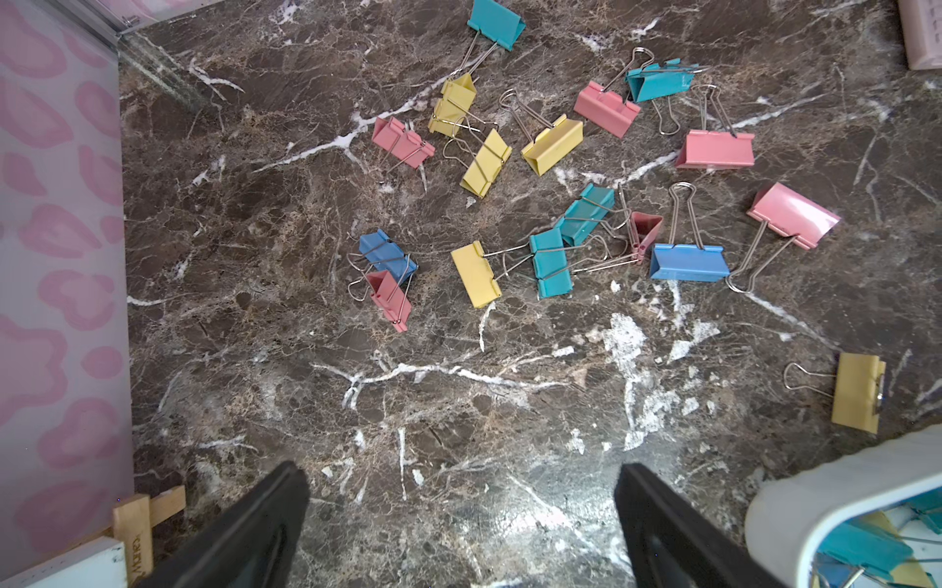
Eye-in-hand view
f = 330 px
(1) What is the full left/right, up/down, forward/back move of the jaws toward the teal binder clip at column 587, row 211? (in inches)
Solution: right 4.2, up 0.8 and forward 8.5
(2) how far is the blue binder clip at column 678, row 262 off the gripper centerline, left or right? (in inches)
Solution: right 6.8
(3) I need to center on the pink clip at column 410, row 150. Shift left or right?
Solution: left
(4) In the wrist camera image, does the gripper need to move up or down to point straight at the pink clip at column 410, row 150?
Solution: up
